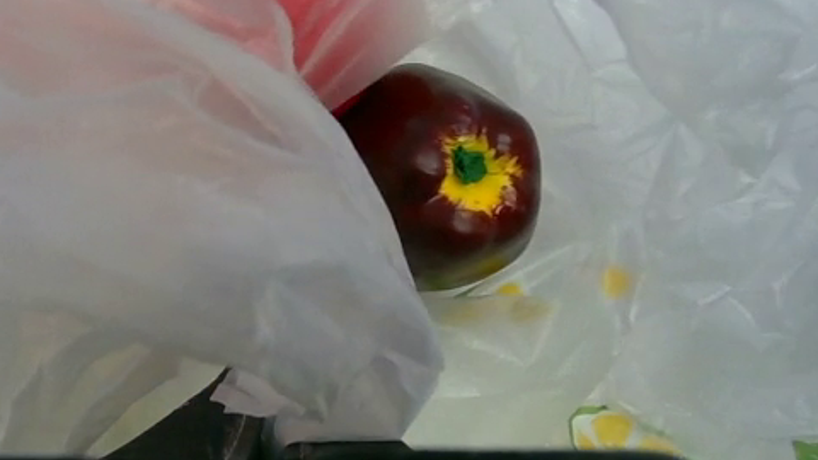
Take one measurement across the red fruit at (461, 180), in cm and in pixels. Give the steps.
Real size ≈ 6.7 cm
Edge pixels: (408, 65), (502, 267)
Size in the image = √((502 - 408)² + (267 - 65)²) = 223 px
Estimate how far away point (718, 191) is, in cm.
34.3
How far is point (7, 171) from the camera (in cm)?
14.2
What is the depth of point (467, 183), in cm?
18.2
